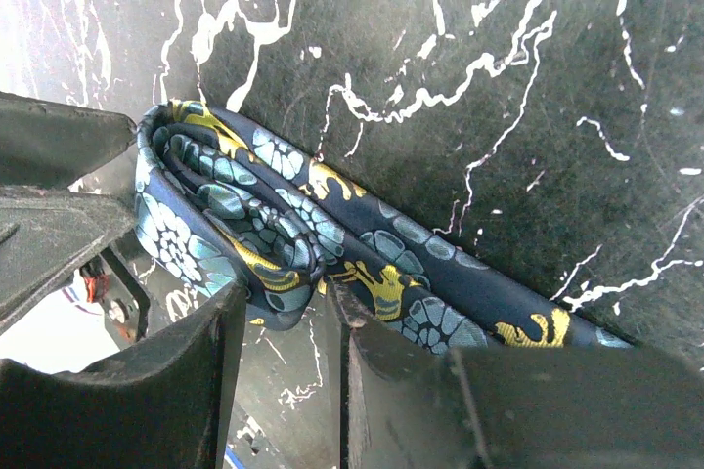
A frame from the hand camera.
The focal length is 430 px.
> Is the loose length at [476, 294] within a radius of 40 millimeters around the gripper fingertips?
no
